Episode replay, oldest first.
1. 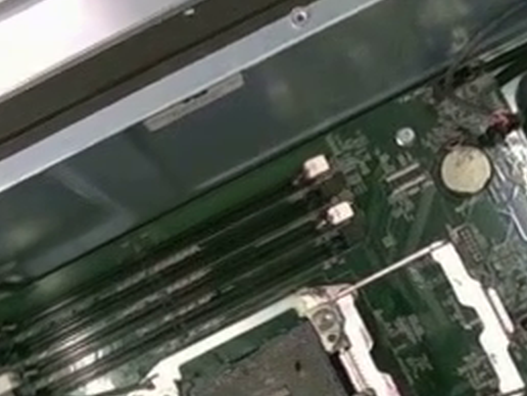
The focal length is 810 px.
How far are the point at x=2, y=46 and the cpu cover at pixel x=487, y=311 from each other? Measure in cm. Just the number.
24.2
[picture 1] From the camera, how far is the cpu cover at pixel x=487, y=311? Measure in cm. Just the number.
32.0
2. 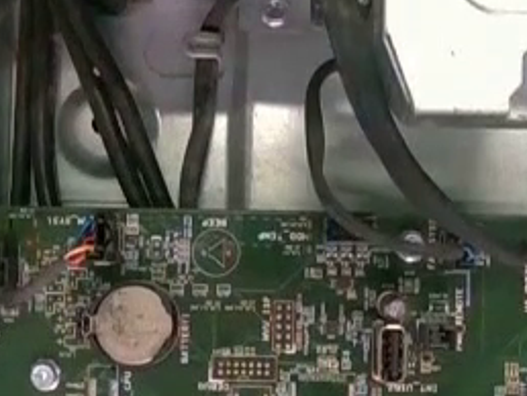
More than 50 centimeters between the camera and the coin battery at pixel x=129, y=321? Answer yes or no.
No
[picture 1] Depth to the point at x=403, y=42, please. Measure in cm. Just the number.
27.4
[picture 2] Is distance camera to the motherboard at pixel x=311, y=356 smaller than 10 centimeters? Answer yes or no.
No
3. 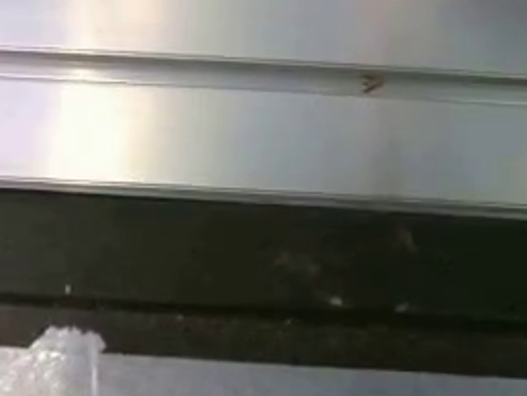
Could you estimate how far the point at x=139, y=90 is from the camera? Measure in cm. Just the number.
25.0
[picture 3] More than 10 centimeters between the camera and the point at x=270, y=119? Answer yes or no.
Yes
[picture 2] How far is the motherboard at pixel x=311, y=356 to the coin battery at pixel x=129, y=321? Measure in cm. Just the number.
4.7
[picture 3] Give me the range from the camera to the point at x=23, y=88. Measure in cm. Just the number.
25.0
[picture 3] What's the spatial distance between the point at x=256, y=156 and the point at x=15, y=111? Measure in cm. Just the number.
7.4
